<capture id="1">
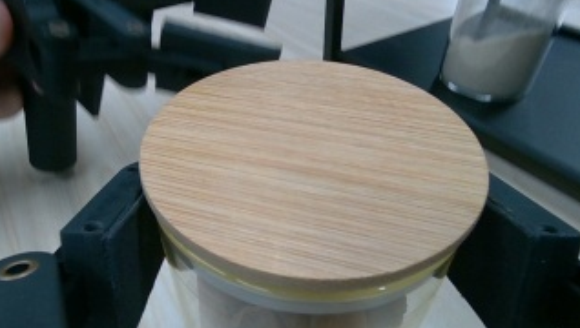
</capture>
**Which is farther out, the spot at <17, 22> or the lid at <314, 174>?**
the spot at <17, 22>

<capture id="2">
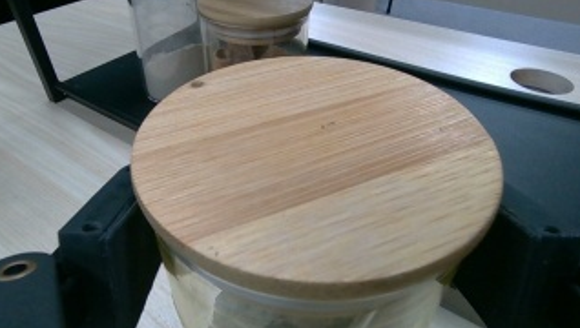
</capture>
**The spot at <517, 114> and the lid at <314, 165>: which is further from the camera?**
the spot at <517, 114>

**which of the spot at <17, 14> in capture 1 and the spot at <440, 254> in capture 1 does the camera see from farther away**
the spot at <17, 14> in capture 1

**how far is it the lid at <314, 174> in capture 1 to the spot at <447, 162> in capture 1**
~2.8 centimeters

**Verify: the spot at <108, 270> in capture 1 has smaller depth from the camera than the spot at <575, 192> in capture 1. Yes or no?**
yes

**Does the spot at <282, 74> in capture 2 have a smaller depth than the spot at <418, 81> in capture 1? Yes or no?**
yes

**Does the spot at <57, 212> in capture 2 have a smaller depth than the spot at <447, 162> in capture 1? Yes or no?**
no

